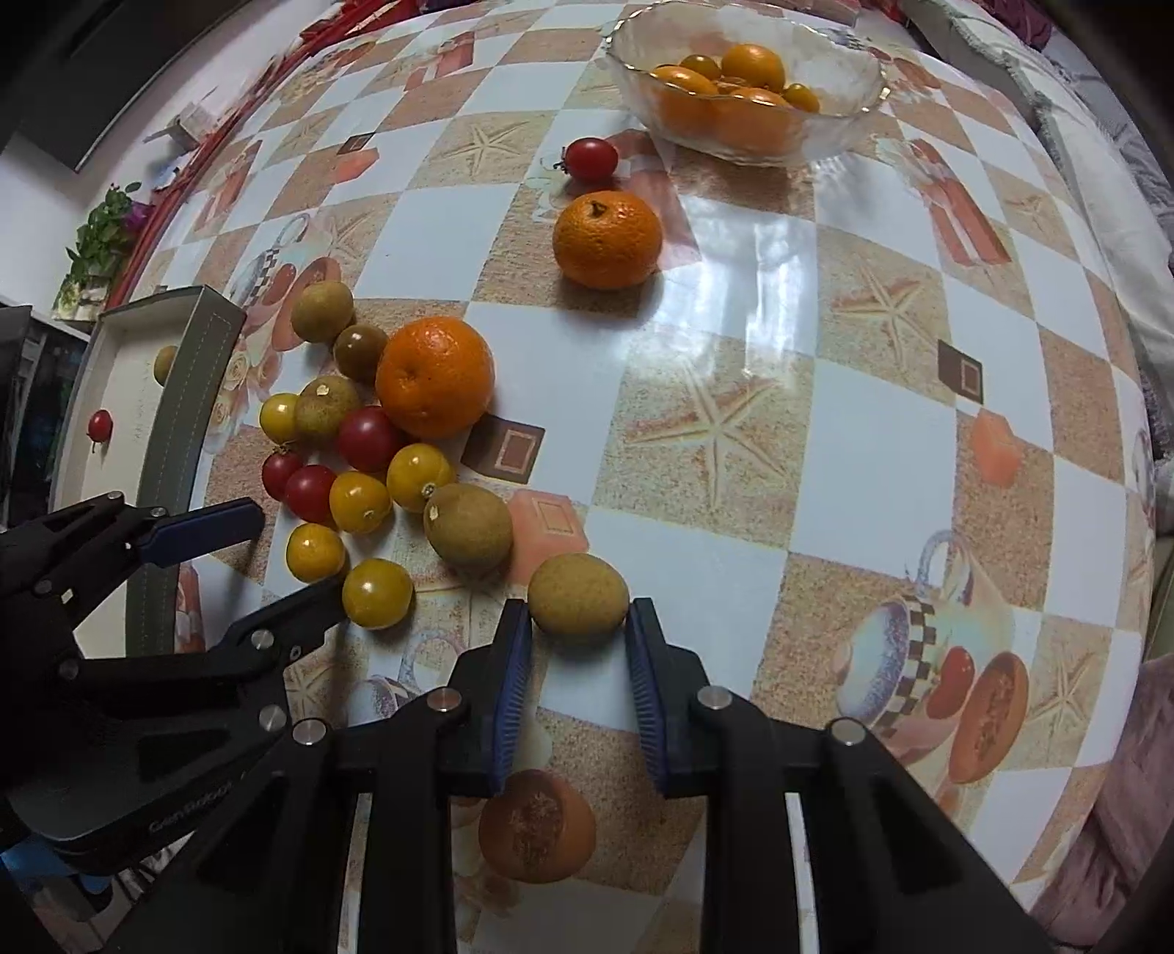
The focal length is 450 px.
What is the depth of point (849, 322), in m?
0.131
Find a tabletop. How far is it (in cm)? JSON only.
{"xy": [734, 309], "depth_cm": 13.9}
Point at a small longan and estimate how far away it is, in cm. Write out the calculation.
Position in the image: (578, 593)
Edges: (526, 585), (628, 604)
Span in pixels = √((628 - 526)² + (604 - 585)²) = 104 px
Actual span ≈ 2.7 cm
Distance from the camera = focal length · actual span / span in pixels = 450 · 2.7 / 104 = 11.7 cm
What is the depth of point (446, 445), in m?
0.149
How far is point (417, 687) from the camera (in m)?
0.139
